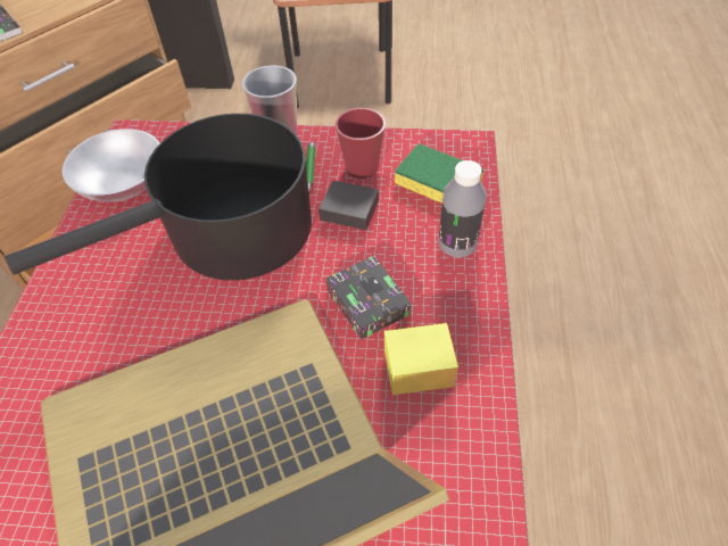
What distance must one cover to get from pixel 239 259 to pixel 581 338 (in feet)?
4.198

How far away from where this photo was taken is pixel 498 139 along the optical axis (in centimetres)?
227.4

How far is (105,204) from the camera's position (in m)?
0.865

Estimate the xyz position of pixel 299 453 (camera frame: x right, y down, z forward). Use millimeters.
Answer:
(-67, 187, 615)

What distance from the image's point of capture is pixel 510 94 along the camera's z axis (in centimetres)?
244.2

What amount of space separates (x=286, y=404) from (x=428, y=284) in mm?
238

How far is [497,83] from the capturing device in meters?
2.492

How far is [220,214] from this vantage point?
0.840 m

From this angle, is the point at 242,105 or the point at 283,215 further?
the point at 242,105

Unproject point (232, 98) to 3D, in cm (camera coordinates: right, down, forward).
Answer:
(-55.0, -73.1, 248.1)

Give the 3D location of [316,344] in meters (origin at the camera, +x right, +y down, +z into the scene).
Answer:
(-0.055, 0.083, 0.695)

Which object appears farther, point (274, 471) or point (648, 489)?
point (648, 489)

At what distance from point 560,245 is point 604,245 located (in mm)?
143

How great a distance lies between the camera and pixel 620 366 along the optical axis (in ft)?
5.462

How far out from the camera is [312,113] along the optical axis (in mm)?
2405

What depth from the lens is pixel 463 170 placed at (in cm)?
69.7

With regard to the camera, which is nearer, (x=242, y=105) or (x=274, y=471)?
(x=274, y=471)

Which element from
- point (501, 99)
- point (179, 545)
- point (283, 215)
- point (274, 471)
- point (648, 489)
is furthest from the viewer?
point (501, 99)

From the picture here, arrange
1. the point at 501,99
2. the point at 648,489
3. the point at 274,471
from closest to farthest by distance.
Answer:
the point at 274,471, the point at 648,489, the point at 501,99

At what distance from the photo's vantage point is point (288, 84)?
88.3cm

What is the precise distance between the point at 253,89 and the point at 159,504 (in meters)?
0.582

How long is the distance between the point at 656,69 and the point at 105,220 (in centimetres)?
253.5

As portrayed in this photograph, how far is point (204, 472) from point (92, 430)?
0.137 m
